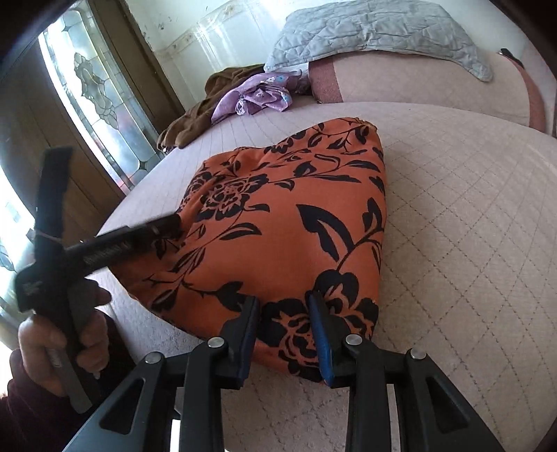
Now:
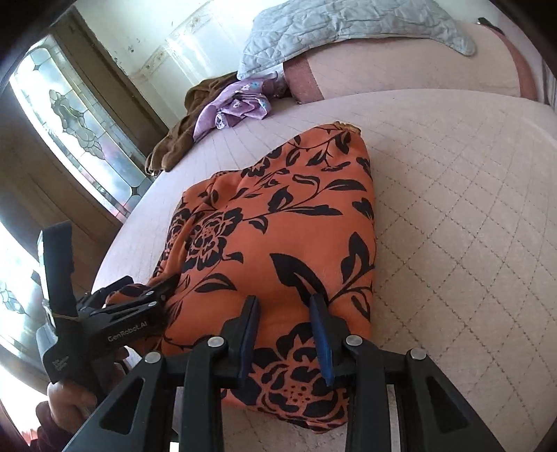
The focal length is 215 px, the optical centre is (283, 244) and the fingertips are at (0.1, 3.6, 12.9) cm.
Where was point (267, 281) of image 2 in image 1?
[291, 227]
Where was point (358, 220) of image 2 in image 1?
[374, 190]
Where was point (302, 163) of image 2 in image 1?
[323, 146]
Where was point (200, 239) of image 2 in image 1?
[221, 194]
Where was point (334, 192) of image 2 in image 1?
[353, 167]
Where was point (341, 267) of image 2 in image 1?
[362, 218]
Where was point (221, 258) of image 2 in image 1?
[243, 209]
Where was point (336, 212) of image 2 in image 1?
[356, 180]
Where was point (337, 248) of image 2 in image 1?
[358, 204]
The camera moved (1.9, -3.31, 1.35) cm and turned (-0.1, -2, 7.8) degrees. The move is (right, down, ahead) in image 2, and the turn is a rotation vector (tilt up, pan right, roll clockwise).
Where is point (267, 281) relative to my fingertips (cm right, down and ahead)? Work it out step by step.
Match in image 1: (291, 227)
Lens distortion: small
With the camera's turn undone = (291, 227) rotated by (0.1, 2, -7.8) degrees = (296, 225)
Shift in y = 225 - 281 = -56 px
Pixels from centre = 225 - 244 = -19 px
Depth = (focal length * move down - pixels from centre * move ahead) / shift = (215 * (-3.31) - (-19) * 1.35) / (-56) = (-711.65 - (-25.65)) / (-56) = -686 / (-56) = 12.2 cm
Right of the camera = (x - centre x) * depth / focal length = (267 - 283) * 12.2 / 215 = -0.9 cm
Down from the camera = (y - centre y) * depth / focal length = (281 - 244) * 12.2 / 215 = 2.1 cm
From the fingertips = (right, down, depth) - fingertips = (-0.9, 2.1, 12.2) - (0.1, 3.6, 12.9) = (-1.0, -1.5, -0.7) cm
If I closed now, would that point be between the fingertips? maybe
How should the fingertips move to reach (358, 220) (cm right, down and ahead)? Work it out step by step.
Match in image 1: (374, 190)
Lens distortion: too large to triangulate
Estimated depth ≈ 12.5 cm
Right of the camera ≈ 4.6 cm
Down from the camera ≈ -1.5 cm
From the fingertips = (right, down, depth) - fingertips = (4.6, -1.5, 12.5) - (0.1, 3.6, 12.9) = (4.5, -5.1, -0.4) cm
If I closed now, would that point be between the fingertips? no
